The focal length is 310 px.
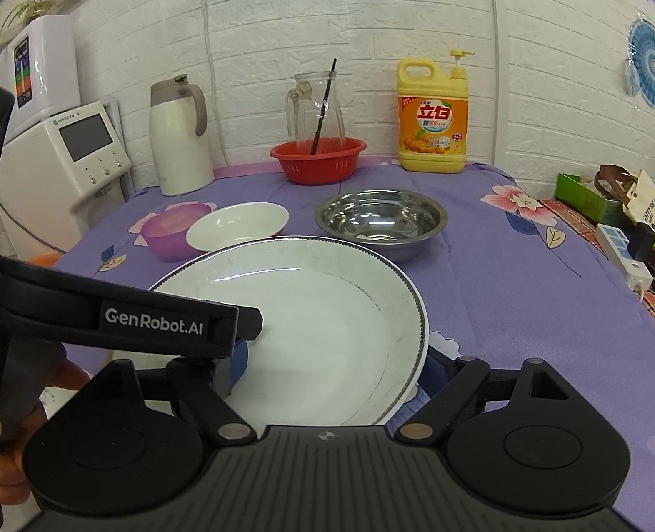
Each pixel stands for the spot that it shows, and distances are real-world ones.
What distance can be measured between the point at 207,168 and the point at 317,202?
30.8cm

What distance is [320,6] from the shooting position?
1.612 feet

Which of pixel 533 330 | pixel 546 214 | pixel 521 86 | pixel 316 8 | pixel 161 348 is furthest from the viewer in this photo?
pixel 521 86

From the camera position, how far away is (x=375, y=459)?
0.048 meters

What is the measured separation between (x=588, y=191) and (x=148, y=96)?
1.102 metres

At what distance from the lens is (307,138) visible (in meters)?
0.539

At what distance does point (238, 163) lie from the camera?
0.700 metres

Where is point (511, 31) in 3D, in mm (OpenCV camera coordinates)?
(428, -546, 467)

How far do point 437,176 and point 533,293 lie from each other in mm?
363

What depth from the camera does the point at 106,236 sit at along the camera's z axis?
45.1 cm

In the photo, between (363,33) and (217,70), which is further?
(217,70)

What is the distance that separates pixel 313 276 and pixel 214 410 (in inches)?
5.13

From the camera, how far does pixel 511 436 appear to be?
0.157ft

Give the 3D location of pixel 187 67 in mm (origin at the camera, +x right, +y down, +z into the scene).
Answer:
(-327, -462, 563)

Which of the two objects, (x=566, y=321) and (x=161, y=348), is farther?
(x=566, y=321)

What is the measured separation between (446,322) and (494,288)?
7.3 centimetres

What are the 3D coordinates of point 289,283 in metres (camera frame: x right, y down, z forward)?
(-0.023, 0.011, 0.188)

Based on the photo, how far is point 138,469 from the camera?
38mm

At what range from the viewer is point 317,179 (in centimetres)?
53.7

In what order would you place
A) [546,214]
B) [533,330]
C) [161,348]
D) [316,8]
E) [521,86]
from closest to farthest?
[161,348] → [533,330] → [546,214] → [316,8] → [521,86]

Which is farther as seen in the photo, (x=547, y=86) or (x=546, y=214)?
(x=547, y=86)

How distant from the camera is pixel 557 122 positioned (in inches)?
22.62

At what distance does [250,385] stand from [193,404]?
75mm
